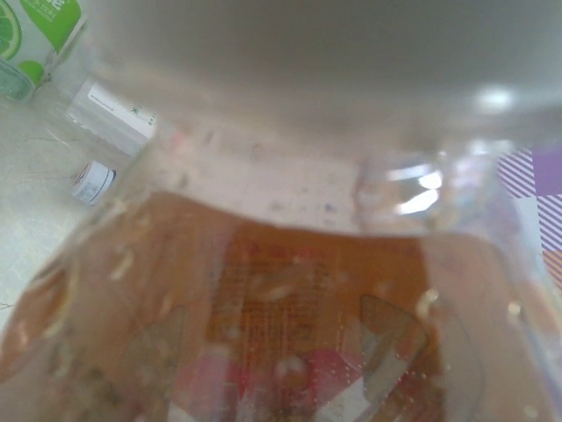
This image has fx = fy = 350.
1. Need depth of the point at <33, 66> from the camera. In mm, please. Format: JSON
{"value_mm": 228}
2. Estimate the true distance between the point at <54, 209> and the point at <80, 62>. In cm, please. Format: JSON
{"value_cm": 13.1}
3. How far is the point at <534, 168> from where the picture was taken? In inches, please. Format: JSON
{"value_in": 22.0}
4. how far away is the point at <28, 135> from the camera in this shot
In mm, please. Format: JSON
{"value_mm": 267}
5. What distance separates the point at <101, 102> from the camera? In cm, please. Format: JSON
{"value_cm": 26.0}
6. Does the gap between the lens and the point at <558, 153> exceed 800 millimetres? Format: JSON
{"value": false}
